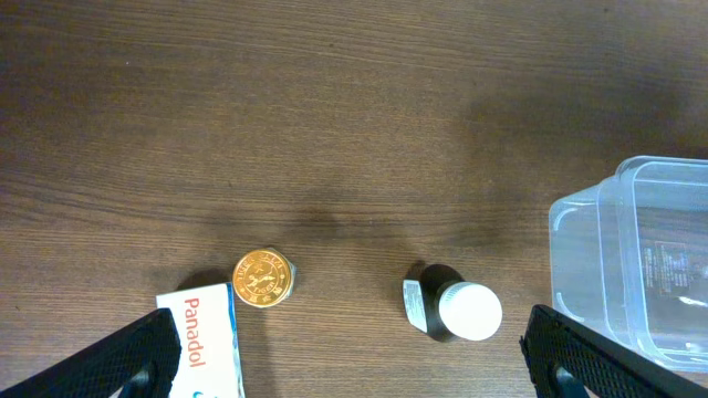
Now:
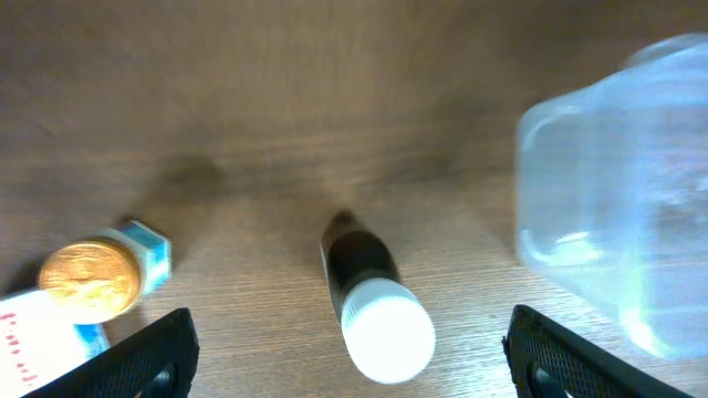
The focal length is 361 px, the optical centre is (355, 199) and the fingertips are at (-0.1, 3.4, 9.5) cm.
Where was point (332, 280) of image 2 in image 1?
[423, 295]
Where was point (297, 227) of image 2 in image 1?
[385, 269]
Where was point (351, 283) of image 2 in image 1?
[441, 289]
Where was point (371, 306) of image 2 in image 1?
[462, 291]
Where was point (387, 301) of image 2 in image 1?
[476, 288]
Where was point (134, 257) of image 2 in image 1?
[288, 266]
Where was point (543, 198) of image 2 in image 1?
[570, 268]
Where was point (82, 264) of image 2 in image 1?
[261, 264]
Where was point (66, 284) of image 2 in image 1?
[250, 276]
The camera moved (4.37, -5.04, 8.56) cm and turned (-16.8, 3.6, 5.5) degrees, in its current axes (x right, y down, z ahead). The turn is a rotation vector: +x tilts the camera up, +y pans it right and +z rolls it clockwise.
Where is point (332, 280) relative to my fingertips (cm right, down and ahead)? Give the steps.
In image 1: (423, 295)
Lens distortion: small
With the camera's turn undone = (423, 295) rotated by (16.8, -3.6, -5.5) degrees = (401, 181)
Disparity in y = 181 - 280 = -99 px
Pixels from centre = 181 - 199 = -18 px
Depth = (focal length · move down - pixels from centre · move ahead) / disparity = (361 · (-5.04) - (-18) · 8.56) / (-99) = (-1819.44 - (-154.08)) / (-99) = -1665.36 / (-99) = 16.8 cm
Right of the camera = (x - centre x) · depth / focal length = (332 - 355) · 16.8 / 361 = -1.1 cm
Down from the camera = (y - centre y) · depth / focal length = (280 - 199) · 16.8 / 361 = 3.8 cm
From the fingertips = (right, down, depth) - fingertips = (-1.1, 3.8, 16.8) - (-0.1, 3.4, 9.5) = (-1.0, 0.4, 7.3) cm
Between the fingers? no
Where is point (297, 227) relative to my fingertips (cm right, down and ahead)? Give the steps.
In image 1: (385, 269)
Lens distortion: small
With the camera's turn undone = (385, 269) rotated by (16.8, -3.6, -5.5) degrees = (363, 160)
Disparity in y = 160 - 227 = -67 px
Pixels from centre = 160 - 199 = -39 px
Depth = (focal length · move down - pixels from centre · move ahead) / disparity = (361 · (-5.04) - (-39) · 8.56) / (-67) = (-1819.44 - (-333.84)) / (-67) = -1485.6 / (-67) = 22.2 cm
Right of the camera = (x - centre x) · depth / focal length = (297 - 355) · 22.2 / 361 = -3.6 cm
Down from the camera = (y - centre y) · depth / focal length = (227 - 199) · 22.2 / 361 = 1.7 cm
From the fingertips = (right, down, depth) - fingertips = (-3.6, 1.7, 22.2) - (-0.1, 3.4, 9.5) = (-3.5, -1.7, 12.7) cm
Between the fingers? no
